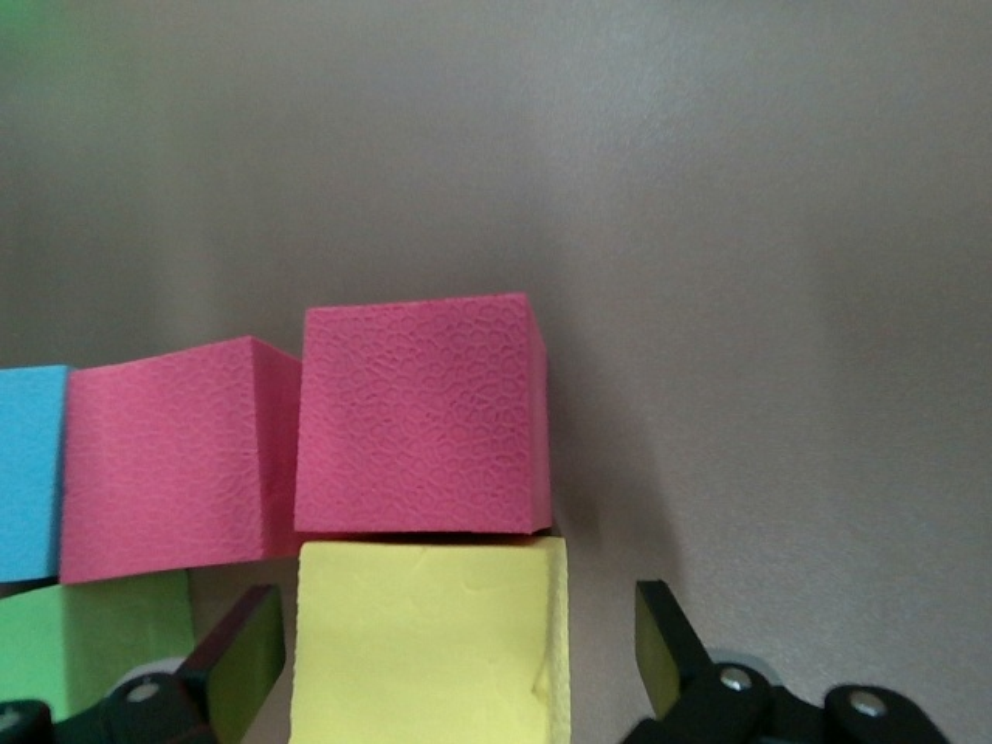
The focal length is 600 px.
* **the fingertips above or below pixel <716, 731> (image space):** Above.
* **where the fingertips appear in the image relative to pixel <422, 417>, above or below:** Below.
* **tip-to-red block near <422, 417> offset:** Left by 0.9 centimeters; up by 5.0 centimeters; back by 0.8 centimeters.
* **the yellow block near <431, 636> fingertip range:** 2.9 centimeters.
